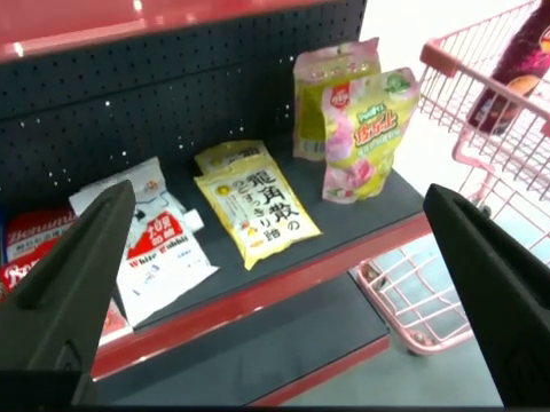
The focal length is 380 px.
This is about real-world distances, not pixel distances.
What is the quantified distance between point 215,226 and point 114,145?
0.706 ft

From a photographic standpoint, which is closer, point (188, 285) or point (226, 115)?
point (188, 285)

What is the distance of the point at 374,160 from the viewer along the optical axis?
59.8cm

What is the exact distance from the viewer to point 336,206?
0.631m

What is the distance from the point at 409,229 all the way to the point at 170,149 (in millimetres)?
432

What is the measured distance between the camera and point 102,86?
525mm

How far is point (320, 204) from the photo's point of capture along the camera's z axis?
63.3 cm

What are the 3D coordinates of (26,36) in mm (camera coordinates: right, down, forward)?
(-128, -88, 187)

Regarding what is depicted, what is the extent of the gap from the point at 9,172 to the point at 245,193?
14.10 inches

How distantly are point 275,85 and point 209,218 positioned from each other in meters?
0.270

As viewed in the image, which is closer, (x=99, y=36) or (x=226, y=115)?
(x=99, y=36)

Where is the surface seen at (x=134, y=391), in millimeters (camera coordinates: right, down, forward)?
(-298, 397, 770)

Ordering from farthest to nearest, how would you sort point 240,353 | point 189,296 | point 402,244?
point 240,353 → point 402,244 → point 189,296

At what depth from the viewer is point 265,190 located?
0.607 m

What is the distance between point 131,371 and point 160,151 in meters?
0.496

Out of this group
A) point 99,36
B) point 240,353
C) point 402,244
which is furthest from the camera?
point 240,353

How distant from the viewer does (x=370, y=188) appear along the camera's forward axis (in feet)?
2.070

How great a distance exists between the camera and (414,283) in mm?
1122

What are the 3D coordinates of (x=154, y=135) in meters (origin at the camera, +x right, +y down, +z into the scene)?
(-0.204, -0.118, 0.621)

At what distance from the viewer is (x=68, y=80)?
49.6cm

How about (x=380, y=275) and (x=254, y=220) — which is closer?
(x=254, y=220)

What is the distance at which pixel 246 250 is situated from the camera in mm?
540

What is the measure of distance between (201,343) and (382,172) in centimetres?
55.6
